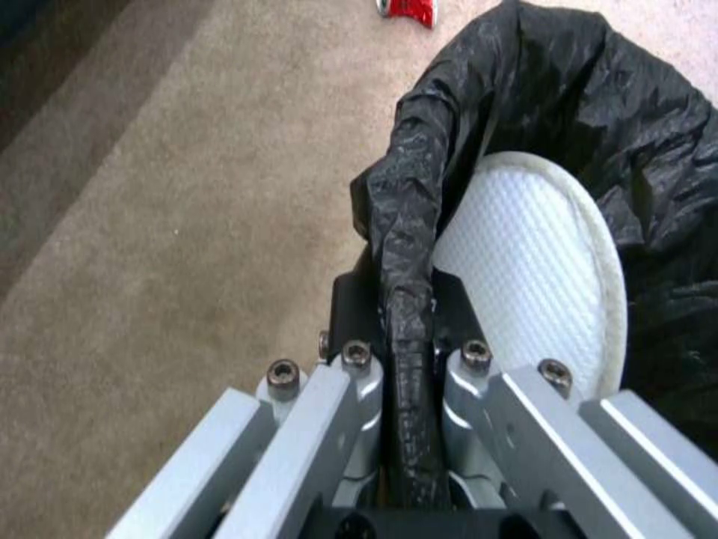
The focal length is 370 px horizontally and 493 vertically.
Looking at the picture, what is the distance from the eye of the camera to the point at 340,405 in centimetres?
8.1

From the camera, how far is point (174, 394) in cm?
43.3

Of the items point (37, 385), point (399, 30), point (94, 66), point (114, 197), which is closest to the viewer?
point (37, 385)

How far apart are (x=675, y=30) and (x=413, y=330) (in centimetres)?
109.3

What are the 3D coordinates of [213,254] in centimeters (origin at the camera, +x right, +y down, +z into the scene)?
(-19.6, -1.5, 49.6)

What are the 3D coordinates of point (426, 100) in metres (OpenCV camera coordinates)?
(0.028, -0.052, 0.149)

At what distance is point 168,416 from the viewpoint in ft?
1.39

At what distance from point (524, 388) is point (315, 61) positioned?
0.64 metres

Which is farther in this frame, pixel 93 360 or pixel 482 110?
pixel 93 360

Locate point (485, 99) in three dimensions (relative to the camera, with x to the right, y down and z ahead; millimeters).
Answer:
(60, -59, 169)

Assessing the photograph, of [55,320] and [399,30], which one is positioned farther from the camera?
[399,30]

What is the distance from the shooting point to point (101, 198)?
499 mm

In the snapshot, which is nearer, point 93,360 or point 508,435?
point 508,435

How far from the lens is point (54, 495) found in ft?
1.26

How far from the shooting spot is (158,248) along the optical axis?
1.600ft

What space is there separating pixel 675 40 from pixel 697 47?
0.05 meters

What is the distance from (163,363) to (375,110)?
1.413 ft

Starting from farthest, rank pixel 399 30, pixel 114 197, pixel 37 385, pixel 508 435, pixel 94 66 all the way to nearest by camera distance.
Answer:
pixel 399 30
pixel 94 66
pixel 114 197
pixel 37 385
pixel 508 435

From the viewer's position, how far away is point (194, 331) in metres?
0.46

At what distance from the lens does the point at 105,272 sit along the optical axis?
0.47 meters

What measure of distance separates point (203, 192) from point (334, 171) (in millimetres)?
193

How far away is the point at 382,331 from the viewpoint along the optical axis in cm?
10.8

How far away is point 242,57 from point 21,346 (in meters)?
0.44
